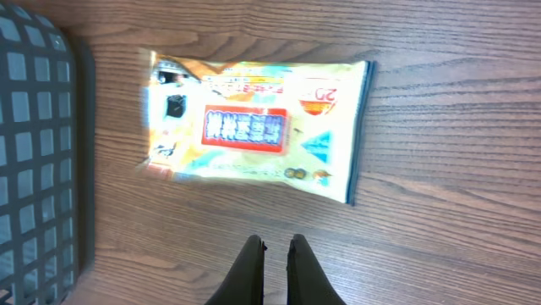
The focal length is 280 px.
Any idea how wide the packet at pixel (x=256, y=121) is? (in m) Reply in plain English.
Width-wise, the packet at pixel (x=256, y=121) comes in at 0.120 m.
